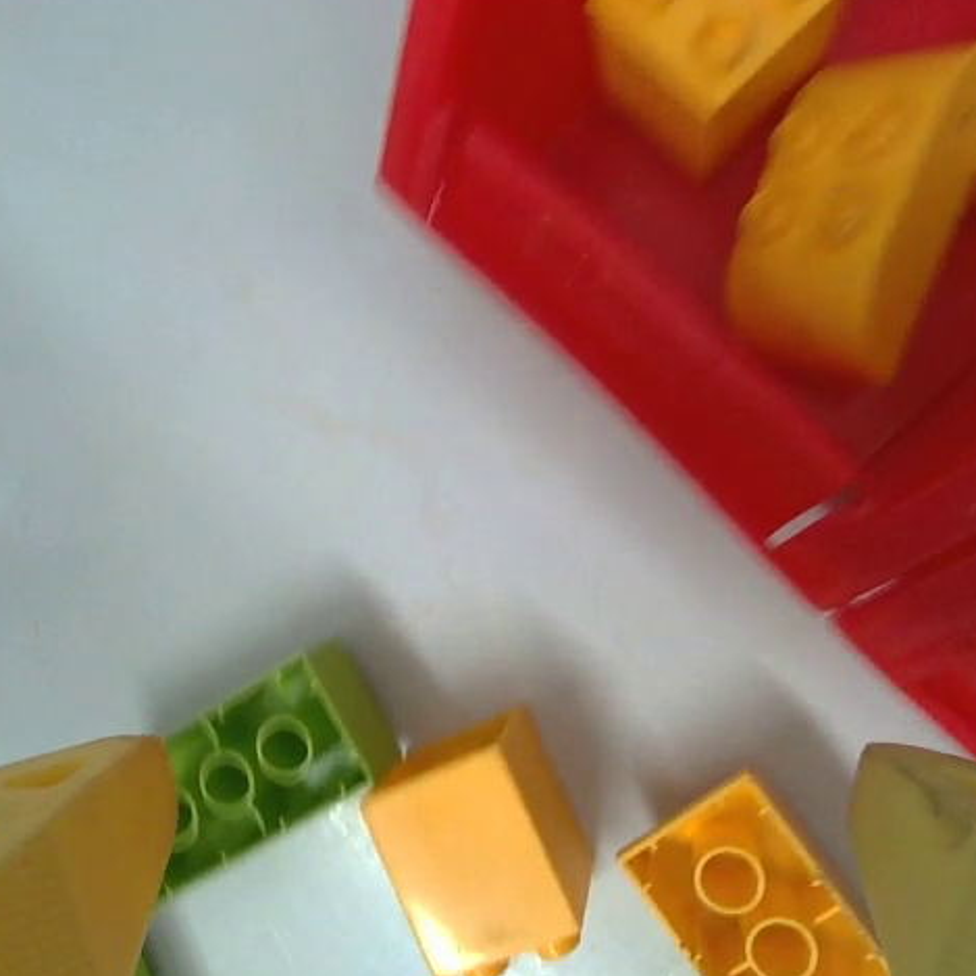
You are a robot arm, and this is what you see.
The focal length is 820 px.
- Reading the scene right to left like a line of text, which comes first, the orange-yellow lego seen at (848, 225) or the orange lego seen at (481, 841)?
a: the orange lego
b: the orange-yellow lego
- b
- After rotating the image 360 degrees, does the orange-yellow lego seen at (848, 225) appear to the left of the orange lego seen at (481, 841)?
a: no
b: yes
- a
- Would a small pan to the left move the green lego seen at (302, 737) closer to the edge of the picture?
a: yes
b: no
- b
